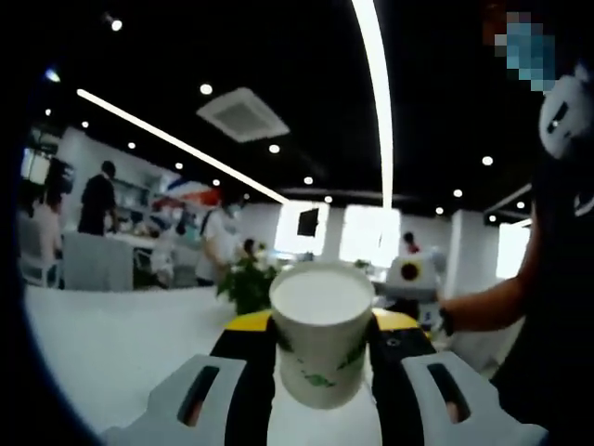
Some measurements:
1. Does the spot at pixel (298, 201) lie farther from the camera than the spot at pixel (400, 154)? True or false?
true
2. Where along the depth axis is the spot at pixel (454, 229), counting from the camera (m)? Tell me briefly.
Looking through the camera, the spot at pixel (454, 229) is about 4.29 meters away.
3. Is the spot at pixel (462, 243) further back in the scene than the spot at pixel (355, 131)? True or false?
true
4. Find the depth of the spot at pixel (478, 257). Give it in m. Tell me briefly.
From where the picture was taken, the spot at pixel (478, 257) is about 3.58 meters away.
5. Please report the distance between the lens and the spot at pixel (342, 361). Give it in m. Tell me briefly.
The range from the camera to the spot at pixel (342, 361) is 0.08 meters.
6. Give the 3D distance separating the spot at pixel (298, 201) and the spot at pixel (454, 229). Give it in m. Tell me briefly.
The spot at pixel (298, 201) and the spot at pixel (454, 229) are 4.82 meters apart.
